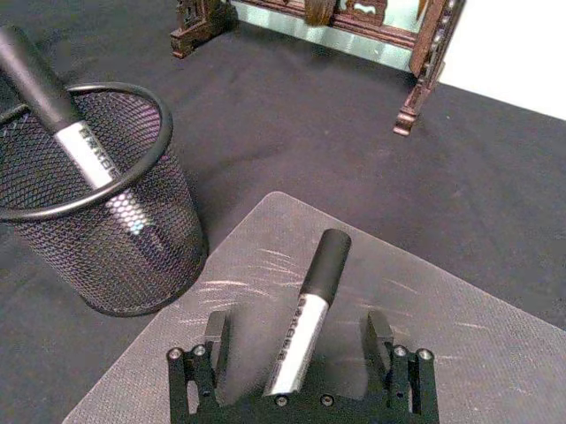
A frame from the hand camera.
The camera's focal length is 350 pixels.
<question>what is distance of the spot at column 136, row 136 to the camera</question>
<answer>18.7 centimeters</answer>
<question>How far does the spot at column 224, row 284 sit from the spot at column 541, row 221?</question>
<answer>22.0 centimeters</answer>
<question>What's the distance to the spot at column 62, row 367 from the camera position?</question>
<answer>18.2 centimeters</answer>
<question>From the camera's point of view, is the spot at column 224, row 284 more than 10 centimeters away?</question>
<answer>Yes</answer>
